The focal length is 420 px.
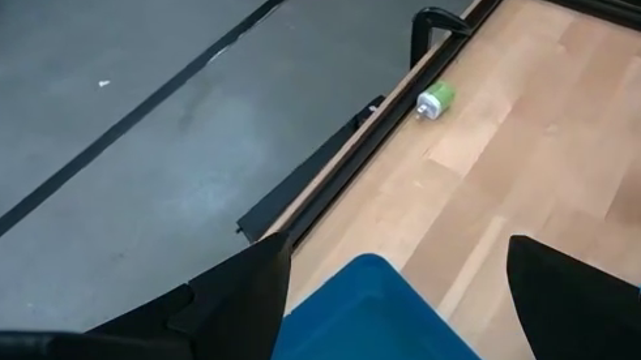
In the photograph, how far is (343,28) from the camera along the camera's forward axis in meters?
1.927

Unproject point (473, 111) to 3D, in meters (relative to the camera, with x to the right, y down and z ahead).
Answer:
(0.186, -0.083, 0.498)

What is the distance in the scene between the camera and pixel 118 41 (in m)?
2.045

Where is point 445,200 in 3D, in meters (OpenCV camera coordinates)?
(0.134, 0.022, 0.439)

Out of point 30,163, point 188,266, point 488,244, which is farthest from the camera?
point 30,163

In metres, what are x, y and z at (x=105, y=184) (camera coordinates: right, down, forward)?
(-0.771, 0.016, 1.588)

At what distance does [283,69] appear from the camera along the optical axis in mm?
1817

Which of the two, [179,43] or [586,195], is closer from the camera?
[586,195]

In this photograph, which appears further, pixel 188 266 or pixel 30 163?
pixel 30 163

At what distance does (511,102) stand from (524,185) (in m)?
0.122

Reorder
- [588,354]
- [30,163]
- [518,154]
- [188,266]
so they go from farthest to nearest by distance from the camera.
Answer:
[30,163], [188,266], [518,154], [588,354]

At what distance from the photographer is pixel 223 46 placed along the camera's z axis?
1.945m

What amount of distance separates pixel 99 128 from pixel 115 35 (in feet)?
1.894

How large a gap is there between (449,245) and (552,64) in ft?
0.989

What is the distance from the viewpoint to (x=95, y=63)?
6.467ft

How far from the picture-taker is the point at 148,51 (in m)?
1.981

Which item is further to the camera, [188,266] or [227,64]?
[227,64]

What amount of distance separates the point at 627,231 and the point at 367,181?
0.878 ft

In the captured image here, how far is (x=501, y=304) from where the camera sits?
374 millimetres

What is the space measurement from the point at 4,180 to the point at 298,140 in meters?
1.094

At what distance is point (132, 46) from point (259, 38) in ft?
1.926

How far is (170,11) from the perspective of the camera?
213.6 cm

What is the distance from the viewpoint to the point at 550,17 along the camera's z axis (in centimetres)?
57.4
